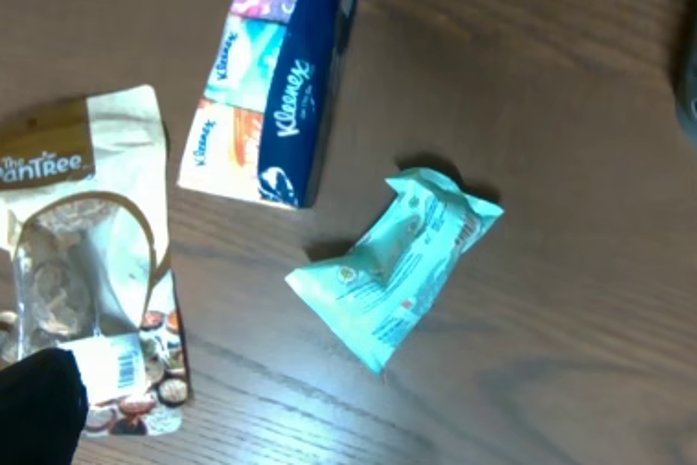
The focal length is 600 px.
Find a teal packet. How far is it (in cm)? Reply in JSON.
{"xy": [370, 291], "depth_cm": 35.0}
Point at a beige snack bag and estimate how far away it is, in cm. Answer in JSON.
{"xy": [48, 184], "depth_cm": 36.3}
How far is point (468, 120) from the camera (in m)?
0.399
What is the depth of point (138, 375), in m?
0.377
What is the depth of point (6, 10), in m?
0.419
